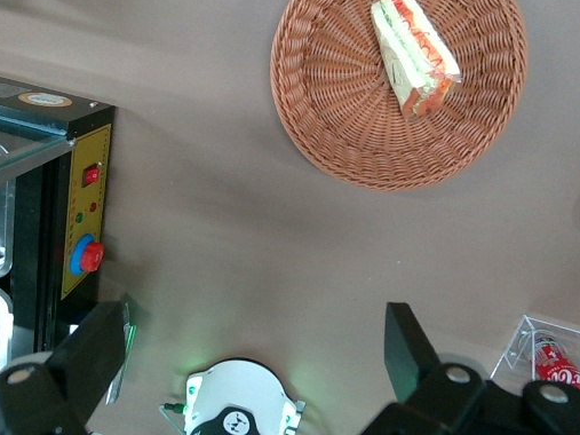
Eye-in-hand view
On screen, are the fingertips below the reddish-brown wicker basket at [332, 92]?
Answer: Yes.
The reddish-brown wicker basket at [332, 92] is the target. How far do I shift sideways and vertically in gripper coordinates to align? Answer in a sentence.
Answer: The in-plane displacement from the gripper axis to the reddish-brown wicker basket at [332, 92] amounts to 67 millimeters to the right and 78 millimeters up.
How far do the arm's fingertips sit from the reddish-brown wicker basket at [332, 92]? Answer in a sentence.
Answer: The reddish-brown wicker basket at [332, 92] lies roughly 440 millimeters from the fingertips.
